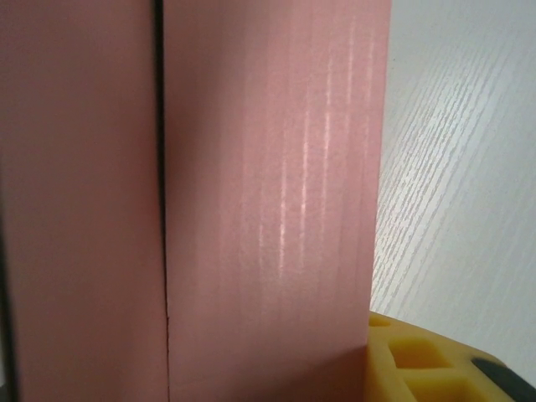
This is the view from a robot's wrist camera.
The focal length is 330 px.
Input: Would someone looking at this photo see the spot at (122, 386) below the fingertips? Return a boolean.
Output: true
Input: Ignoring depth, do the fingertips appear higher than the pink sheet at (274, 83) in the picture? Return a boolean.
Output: false
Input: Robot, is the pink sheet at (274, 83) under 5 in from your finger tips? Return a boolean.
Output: true
